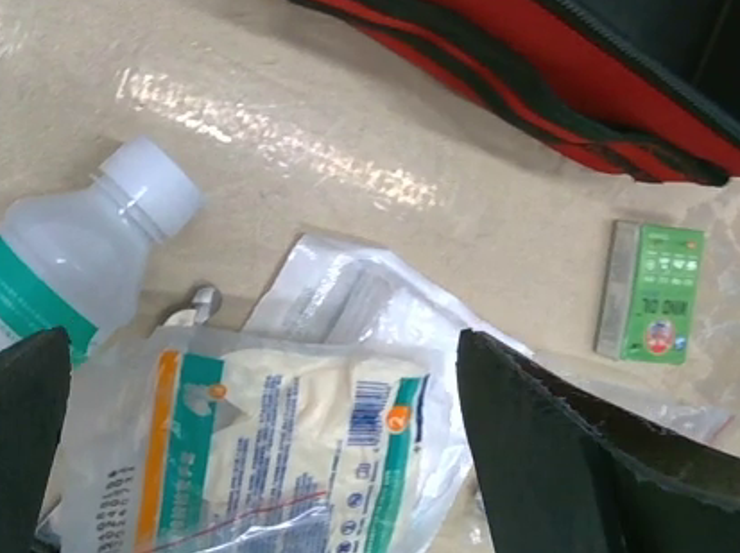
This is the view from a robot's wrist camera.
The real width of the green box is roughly 38 millimeters.
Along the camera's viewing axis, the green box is 283 millimeters out.
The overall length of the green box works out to 55 millimeters.
